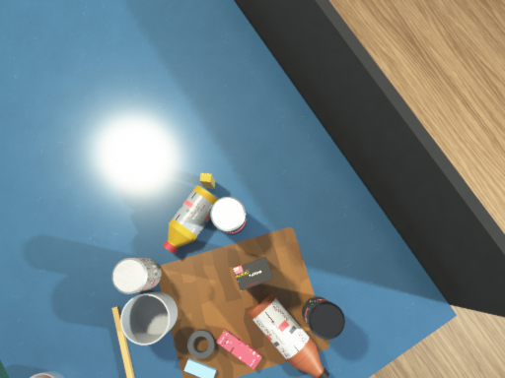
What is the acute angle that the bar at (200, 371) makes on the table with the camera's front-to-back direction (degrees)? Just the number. 67
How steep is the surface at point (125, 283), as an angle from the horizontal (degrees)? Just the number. 0
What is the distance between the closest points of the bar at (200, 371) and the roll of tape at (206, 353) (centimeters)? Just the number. 1.0
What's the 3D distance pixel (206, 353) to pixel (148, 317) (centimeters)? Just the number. 14.2
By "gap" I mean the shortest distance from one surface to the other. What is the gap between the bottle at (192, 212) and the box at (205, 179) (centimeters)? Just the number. 0.7
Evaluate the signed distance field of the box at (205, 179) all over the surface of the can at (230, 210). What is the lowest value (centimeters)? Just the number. 4.5
